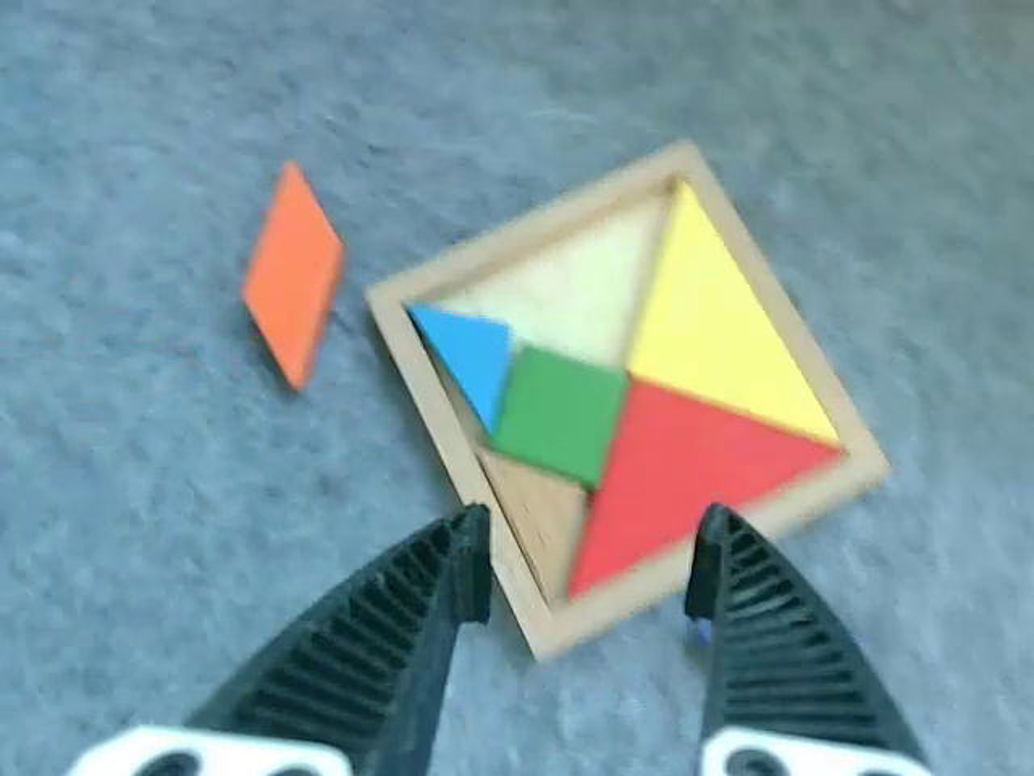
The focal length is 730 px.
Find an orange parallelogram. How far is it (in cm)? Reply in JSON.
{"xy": [293, 275], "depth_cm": 22.9}
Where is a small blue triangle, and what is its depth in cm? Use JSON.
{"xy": [472, 354], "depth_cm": 22.6}
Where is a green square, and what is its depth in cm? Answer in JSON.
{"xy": [561, 414], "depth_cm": 22.1}
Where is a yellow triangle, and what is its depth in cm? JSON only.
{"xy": [719, 332], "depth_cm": 22.8}
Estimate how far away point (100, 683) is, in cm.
20.8
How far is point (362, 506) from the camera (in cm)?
22.3
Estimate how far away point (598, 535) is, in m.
0.212
